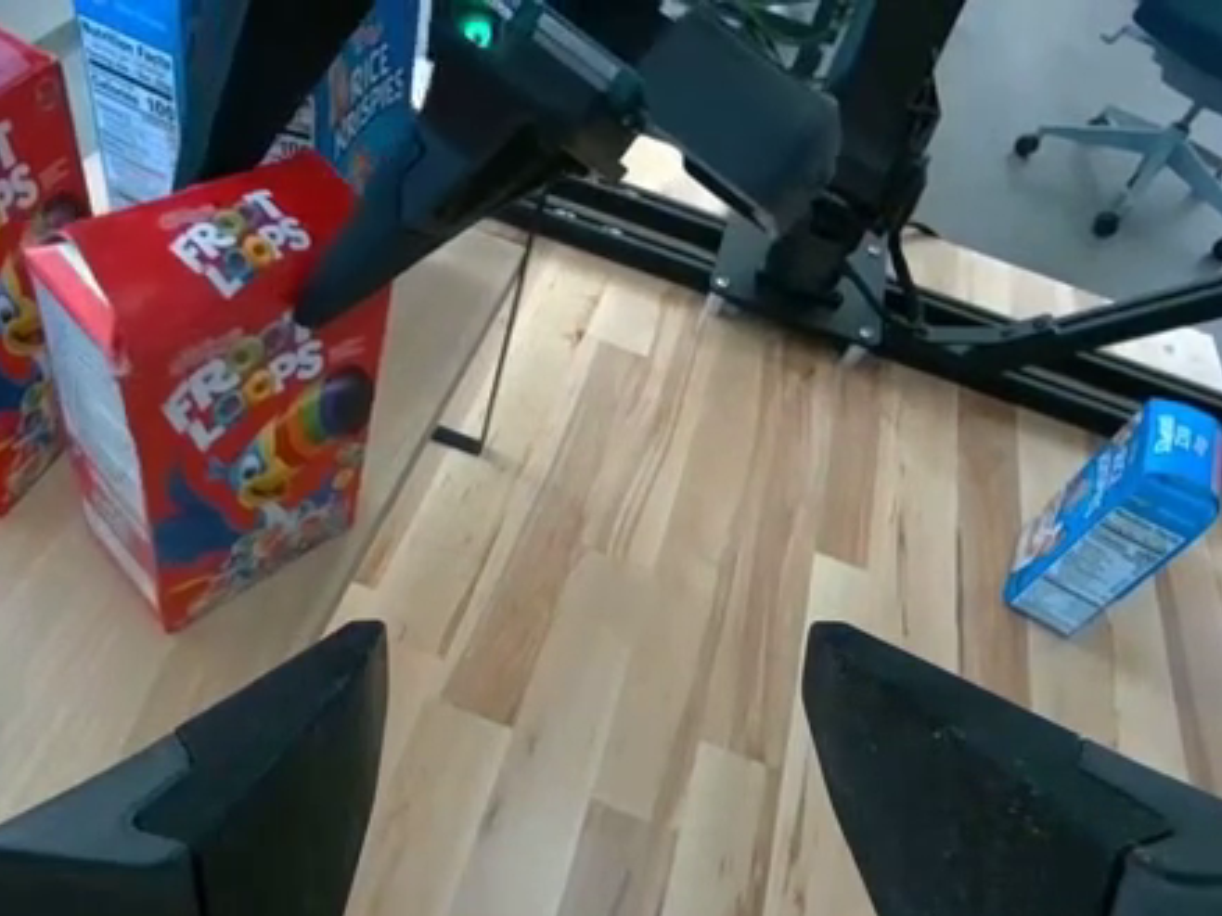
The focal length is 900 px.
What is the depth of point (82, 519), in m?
0.289
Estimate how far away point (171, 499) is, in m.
0.224
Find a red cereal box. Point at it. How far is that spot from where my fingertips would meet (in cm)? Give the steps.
Where the fingertips would meet: at (609, 666), depth ≈ 11.0 cm
Red cereal box: at (215, 393), depth ≈ 20.6 cm
Ahead = object depth − fingertip depth = 20.6 − 11.0 = 9.6 cm
Right of the fingertips ≈ -8.1 cm
Down from the fingertips ≈ -4.5 cm
Total distance = √(ahead² + right² + down²) = √(9.6² + (-8.1)² + (-4.5)²) = 13.3 cm
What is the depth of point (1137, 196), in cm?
269.4
